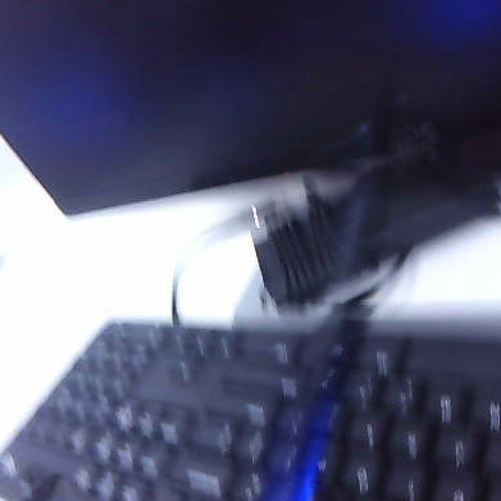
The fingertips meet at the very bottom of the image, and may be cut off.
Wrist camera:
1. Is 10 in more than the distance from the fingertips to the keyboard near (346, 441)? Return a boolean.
true
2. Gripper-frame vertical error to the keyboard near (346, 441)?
down by 4.8 in
